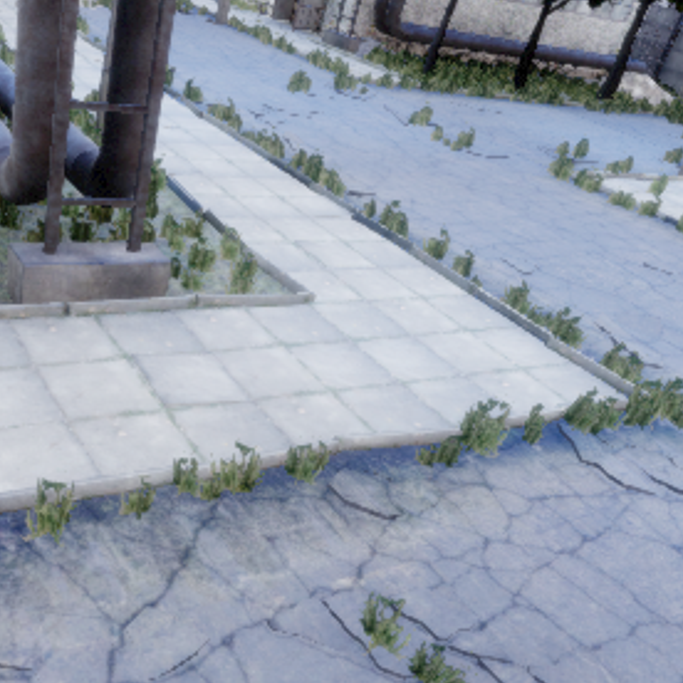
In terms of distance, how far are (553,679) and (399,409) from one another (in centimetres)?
357

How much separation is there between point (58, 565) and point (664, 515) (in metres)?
5.95

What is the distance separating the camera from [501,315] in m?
12.1

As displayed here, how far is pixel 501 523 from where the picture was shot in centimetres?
739

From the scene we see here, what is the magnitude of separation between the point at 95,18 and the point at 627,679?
2782cm

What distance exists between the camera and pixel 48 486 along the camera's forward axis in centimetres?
538

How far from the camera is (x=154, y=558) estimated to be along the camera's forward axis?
223 inches

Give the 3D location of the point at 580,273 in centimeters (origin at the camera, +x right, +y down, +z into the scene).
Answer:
(395, -104, 1491)

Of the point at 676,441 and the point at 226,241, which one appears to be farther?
the point at 226,241

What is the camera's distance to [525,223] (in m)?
17.0

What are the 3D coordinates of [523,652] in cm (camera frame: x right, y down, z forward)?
(131, 233, 597)

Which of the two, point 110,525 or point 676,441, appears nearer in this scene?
point 110,525

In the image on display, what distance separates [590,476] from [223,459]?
3911mm

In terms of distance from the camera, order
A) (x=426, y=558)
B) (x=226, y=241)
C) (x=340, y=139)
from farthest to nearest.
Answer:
(x=340, y=139), (x=226, y=241), (x=426, y=558)

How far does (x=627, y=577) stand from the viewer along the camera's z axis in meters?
7.20

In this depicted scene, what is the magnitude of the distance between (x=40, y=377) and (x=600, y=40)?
4387cm

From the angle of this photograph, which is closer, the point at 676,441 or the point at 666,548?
the point at 666,548

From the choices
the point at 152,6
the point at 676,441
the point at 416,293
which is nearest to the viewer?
the point at 152,6

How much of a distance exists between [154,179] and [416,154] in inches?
358

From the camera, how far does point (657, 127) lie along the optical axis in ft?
114

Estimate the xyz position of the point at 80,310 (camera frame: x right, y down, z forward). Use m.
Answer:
(-2.97, -0.33, 8.66)

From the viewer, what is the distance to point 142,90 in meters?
8.63

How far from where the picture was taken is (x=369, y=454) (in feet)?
25.6
